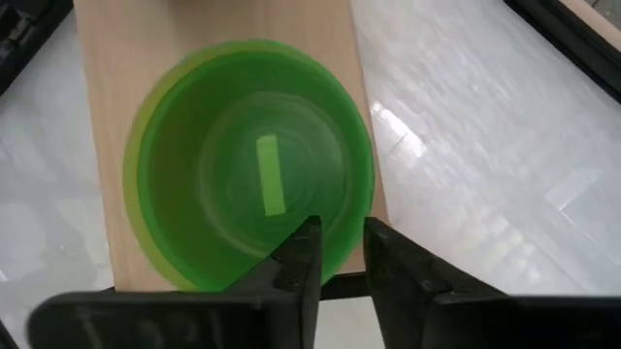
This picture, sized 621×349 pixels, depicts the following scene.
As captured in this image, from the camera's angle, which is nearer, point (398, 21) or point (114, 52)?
point (114, 52)

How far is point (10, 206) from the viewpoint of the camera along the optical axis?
44.3 cm

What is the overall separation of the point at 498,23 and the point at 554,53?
61 millimetres

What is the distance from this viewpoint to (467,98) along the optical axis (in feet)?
1.04

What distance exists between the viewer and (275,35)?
209 millimetres

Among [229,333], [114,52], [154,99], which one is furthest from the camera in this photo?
[114,52]

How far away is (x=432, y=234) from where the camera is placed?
0.32 meters

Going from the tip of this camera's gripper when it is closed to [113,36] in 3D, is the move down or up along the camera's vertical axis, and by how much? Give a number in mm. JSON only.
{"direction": "up", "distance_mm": 127}

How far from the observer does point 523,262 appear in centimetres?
30.2

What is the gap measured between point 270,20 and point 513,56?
253mm

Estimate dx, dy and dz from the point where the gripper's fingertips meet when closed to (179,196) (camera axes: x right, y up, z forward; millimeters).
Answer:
(-73, 9, 37)

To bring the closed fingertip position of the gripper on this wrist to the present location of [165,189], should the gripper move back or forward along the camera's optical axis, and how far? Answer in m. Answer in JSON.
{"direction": "forward", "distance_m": 0.032}

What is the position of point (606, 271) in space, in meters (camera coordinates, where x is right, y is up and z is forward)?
(0.274, -0.090, 0.287)

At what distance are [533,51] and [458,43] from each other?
71 millimetres

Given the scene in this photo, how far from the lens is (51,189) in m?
0.43

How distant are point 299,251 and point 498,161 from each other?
11.95 inches

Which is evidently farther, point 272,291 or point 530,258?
point 530,258

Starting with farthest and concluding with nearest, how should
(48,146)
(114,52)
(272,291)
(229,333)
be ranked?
(48,146) → (114,52) → (272,291) → (229,333)

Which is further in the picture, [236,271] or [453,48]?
[453,48]

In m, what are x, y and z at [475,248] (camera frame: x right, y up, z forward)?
(0.165, -0.074, 0.311)

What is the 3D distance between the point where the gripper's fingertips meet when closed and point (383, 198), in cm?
8.7

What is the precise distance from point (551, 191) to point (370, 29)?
24.9cm

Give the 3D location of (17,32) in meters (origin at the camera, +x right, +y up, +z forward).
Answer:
(-0.399, 0.193, 0.417)

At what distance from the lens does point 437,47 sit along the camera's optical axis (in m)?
0.33

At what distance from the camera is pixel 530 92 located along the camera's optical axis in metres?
0.31

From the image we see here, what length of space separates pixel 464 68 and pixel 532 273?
0.22 meters

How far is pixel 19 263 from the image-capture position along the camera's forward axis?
435 millimetres
